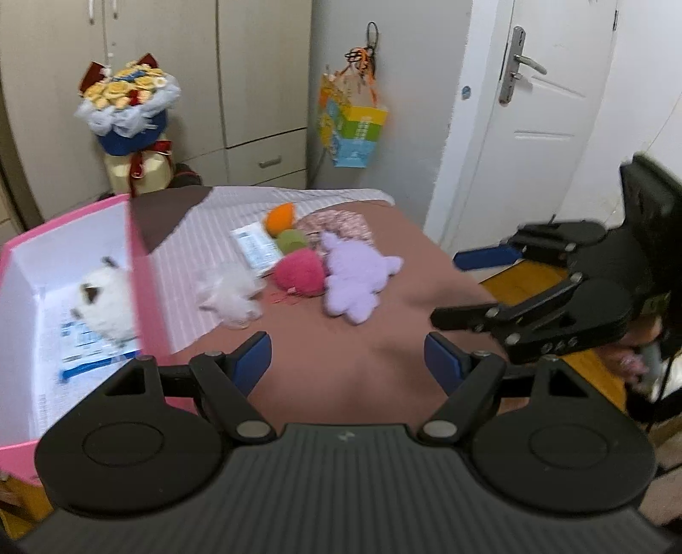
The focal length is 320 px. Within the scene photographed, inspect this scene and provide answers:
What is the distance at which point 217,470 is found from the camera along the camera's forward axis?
0.048m

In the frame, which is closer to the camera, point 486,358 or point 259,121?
point 486,358

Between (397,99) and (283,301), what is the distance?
2.148ft

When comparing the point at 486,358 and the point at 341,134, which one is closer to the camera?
the point at 486,358

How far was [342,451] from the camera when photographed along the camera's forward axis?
54mm

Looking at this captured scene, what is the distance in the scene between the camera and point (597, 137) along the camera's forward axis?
1034mm

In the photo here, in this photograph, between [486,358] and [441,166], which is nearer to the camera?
[486,358]

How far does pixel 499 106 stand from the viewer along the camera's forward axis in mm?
688

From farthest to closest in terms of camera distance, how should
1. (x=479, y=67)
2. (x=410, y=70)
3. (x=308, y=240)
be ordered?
1. (x=410, y=70)
2. (x=479, y=67)
3. (x=308, y=240)

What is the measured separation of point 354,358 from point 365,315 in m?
0.050

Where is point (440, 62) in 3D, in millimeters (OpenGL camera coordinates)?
(220, 460, -602)

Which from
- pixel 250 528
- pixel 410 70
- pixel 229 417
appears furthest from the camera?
pixel 410 70

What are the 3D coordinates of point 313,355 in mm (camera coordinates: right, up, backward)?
(-32, -95, -319)

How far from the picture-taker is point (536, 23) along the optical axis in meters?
0.539

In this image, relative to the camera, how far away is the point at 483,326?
0.179m

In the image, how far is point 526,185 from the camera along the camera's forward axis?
1.002 m

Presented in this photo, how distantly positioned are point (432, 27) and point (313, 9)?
0.597 m

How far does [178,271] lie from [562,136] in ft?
4.228

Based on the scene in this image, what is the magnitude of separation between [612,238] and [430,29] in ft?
2.188

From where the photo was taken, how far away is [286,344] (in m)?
0.325

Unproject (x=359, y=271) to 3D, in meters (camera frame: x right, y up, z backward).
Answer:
(0.017, -0.009, -0.360)

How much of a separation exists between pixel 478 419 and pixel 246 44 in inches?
43.68

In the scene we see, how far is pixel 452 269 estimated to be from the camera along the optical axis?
1.449ft
